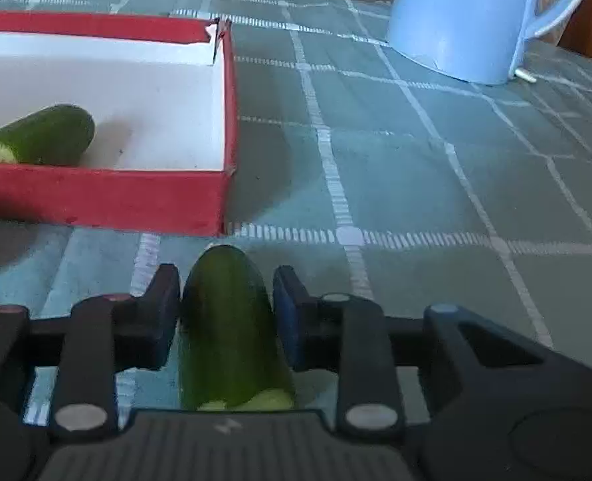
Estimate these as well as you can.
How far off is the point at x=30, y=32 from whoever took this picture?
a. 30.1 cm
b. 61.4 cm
a.
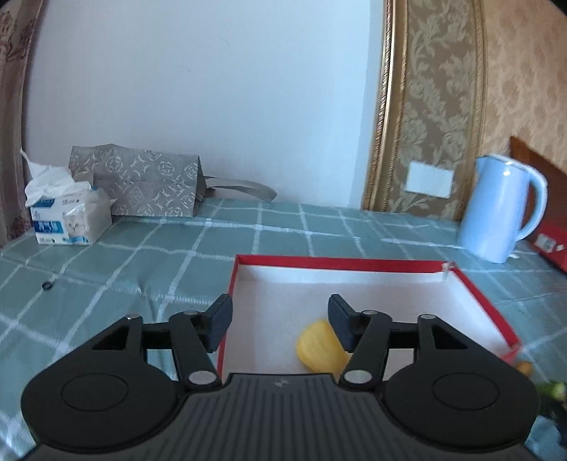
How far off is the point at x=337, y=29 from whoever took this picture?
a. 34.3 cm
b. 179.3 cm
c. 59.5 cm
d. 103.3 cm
c.
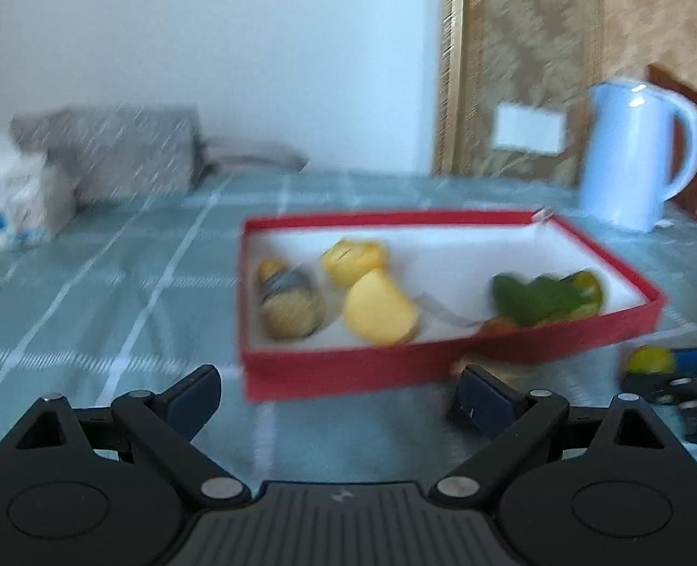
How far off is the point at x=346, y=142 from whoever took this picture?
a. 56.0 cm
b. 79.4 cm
b.
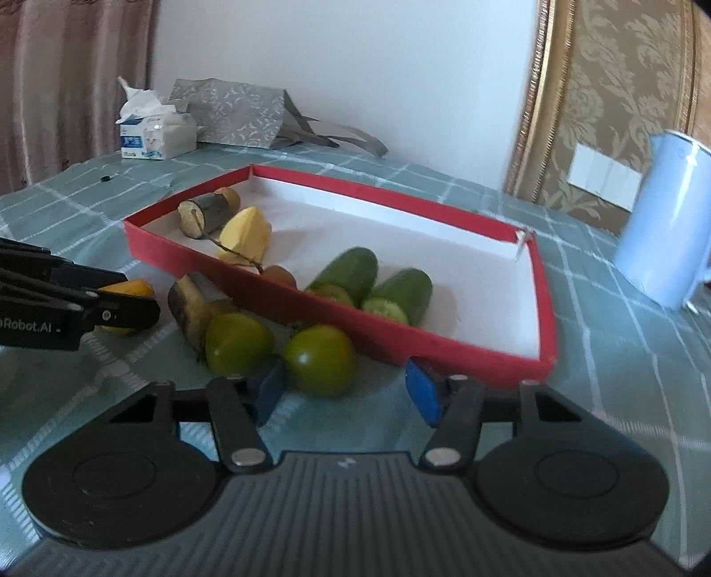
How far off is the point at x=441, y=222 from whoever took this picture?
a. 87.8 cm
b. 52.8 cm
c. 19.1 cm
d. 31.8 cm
d.
